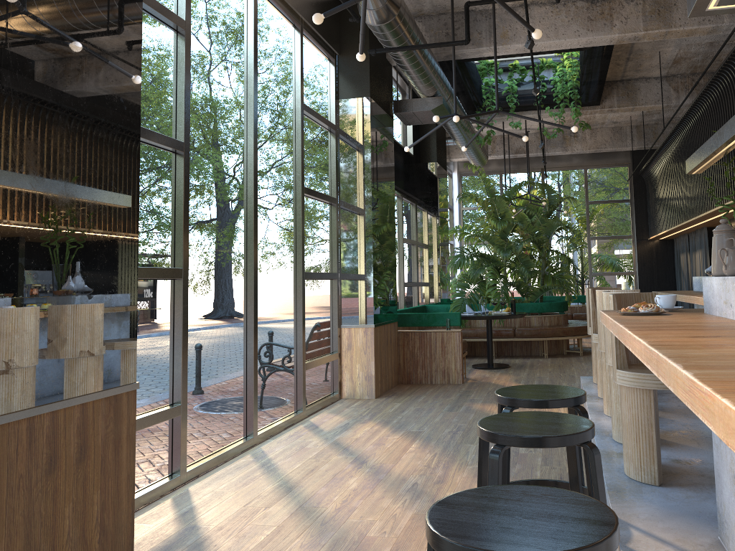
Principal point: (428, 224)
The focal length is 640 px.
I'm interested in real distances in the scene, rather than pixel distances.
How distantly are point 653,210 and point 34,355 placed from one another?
1249 centimetres

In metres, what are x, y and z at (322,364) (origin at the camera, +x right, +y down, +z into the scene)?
(-1.08, 1.43, 6.50)

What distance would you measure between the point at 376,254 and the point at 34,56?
188 inches

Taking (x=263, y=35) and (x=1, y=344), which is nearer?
(x=1, y=344)

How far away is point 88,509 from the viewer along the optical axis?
8.67 feet

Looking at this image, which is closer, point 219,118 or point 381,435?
point 219,118

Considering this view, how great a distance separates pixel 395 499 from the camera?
3.57 m

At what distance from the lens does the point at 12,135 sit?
2.35 m

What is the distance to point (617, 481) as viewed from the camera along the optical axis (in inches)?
131

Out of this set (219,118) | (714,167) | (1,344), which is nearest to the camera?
(1,344)

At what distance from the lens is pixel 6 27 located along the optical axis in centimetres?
235

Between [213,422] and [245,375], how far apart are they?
535 mm

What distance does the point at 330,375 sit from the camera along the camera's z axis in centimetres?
671

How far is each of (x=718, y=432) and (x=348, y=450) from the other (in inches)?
165

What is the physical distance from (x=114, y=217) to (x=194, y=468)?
1999mm

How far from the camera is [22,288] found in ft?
7.77

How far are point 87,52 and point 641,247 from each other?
1289 cm

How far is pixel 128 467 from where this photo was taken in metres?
2.90

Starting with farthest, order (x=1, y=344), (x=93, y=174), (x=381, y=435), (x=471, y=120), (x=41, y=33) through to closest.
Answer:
1. (x=471, y=120)
2. (x=381, y=435)
3. (x=93, y=174)
4. (x=41, y=33)
5. (x=1, y=344)

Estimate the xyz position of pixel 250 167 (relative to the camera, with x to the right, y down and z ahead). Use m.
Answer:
(-1.41, -0.45, 5.07)

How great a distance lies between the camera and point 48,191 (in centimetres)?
251

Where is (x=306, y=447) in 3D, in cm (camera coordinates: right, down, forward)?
(-91, 168, 479)

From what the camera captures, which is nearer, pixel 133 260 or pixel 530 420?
pixel 530 420
